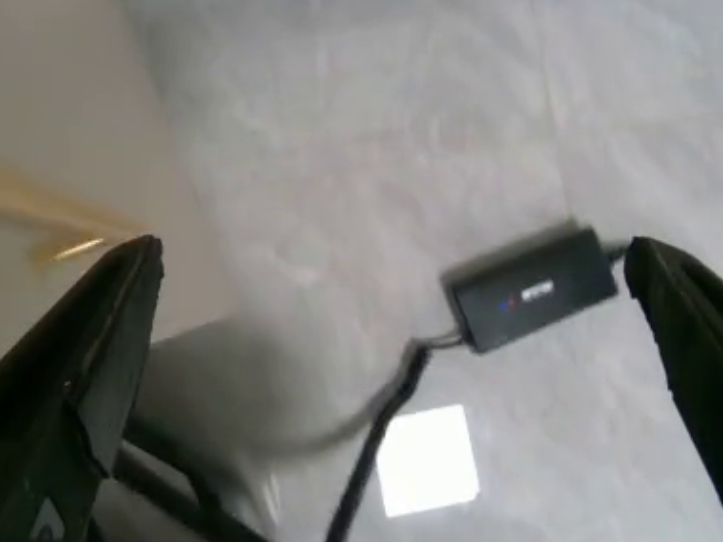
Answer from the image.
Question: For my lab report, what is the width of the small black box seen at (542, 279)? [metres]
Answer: 0.100

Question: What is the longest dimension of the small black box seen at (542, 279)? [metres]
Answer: 0.204

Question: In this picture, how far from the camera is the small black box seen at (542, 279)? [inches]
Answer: 30.5

